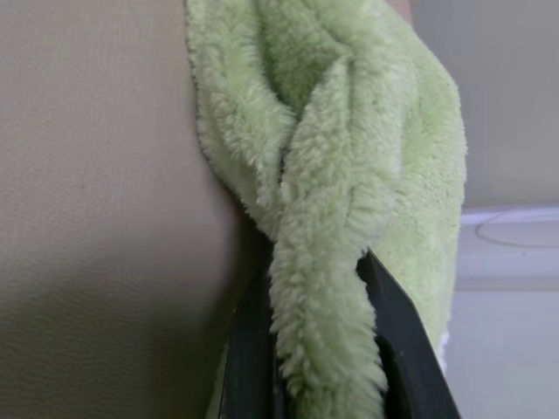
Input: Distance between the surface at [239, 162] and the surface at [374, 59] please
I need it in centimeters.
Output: Approx. 3.4 centimeters
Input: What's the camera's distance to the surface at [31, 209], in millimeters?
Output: Approx. 63 millimeters
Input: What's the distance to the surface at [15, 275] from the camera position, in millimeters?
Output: Approx. 61 millimeters
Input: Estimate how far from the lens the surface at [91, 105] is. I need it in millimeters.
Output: Approx. 73 millimeters
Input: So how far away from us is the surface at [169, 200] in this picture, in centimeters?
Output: Approx. 8.4 centimeters
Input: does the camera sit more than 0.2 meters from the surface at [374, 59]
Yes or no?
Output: No
